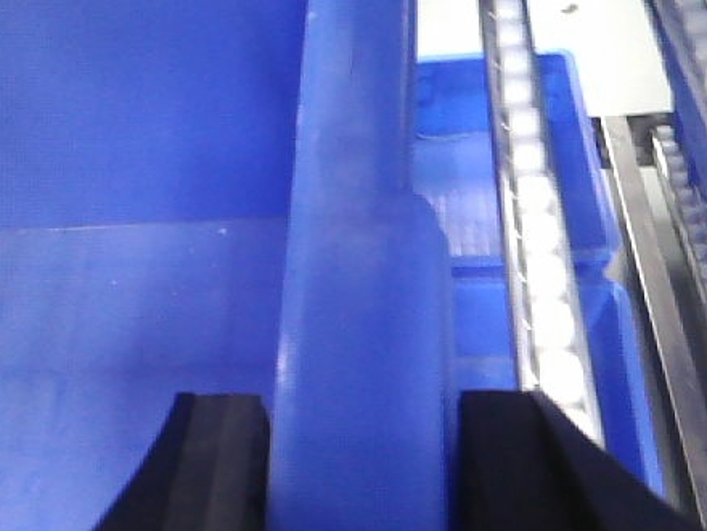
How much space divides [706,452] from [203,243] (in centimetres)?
72.0

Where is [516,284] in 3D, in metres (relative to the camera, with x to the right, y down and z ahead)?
(0.096, 0.011, 0.466)

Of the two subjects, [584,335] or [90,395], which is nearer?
[90,395]

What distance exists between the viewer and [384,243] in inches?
4.64

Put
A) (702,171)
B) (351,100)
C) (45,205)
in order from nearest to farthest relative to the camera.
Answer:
(351,100) → (45,205) → (702,171)

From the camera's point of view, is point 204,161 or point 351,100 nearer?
point 351,100

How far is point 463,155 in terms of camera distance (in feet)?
3.548

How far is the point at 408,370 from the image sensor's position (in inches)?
4.05

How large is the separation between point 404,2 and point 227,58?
0.091 metres

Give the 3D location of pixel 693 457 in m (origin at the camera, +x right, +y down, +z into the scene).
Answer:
(0.359, 0.203, 0.851)

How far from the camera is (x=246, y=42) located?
245mm

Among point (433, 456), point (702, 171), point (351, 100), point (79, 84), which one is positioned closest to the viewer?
point (433, 456)

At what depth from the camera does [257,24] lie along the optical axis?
0.789ft

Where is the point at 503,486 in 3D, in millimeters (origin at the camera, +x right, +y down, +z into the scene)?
(17, 25, 92)

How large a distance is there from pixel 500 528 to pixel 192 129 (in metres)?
0.220

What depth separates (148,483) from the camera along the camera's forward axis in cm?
9.2

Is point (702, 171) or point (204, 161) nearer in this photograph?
point (204, 161)

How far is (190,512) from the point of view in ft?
0.284

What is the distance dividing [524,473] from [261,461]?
0.103 feet

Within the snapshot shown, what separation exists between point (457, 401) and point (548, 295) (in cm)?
36.8

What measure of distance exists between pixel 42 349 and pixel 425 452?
9.71 inches

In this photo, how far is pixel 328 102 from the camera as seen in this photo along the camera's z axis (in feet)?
0.434

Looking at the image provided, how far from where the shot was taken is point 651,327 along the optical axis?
0.943m
